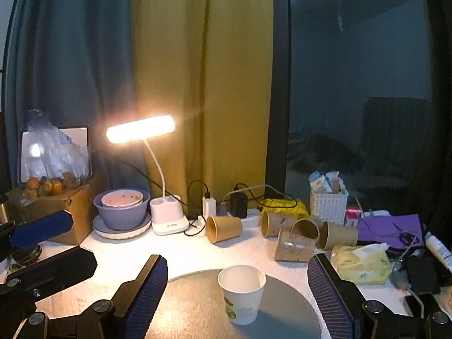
Operator: If a wiper moved rightward across the whole photo, which would it pass later, the white paper cup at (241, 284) or the desk lamp?
1. the white paper cup 2. the desk lamp
Robot: 1
Operator: Dragging the plate at (100, 226) to the right in the image: toward the centre or away from the centre?
1. away from the centre 2. toward the centre
Robot: 2
Operator: If the robot grabbed at the view's centre and missed the plate at (100, 226), on which side of the plate at (100, 226) did that attempt land, left or right?
1. right 2. left
Robot: 1
Operator: If this photo were flipped top-to-bottom, on which side of centre would the white basket at (330, 206) be: right or left?
1. left 2. right
Robot: 2
Operator: Using a heat-style depth colormap where near is light and far is dark, would the white paper cup or the desk lamp be the darker patch? Select the desk lamp or the white paper cup.
1. the desk lamp 2. the white paper cup
Robot: 1
Operator: Turned a quarter turn clockwise, would the desk lamp sit above the white paper cup in the picture?
1. yes 2. no
Robot: 1
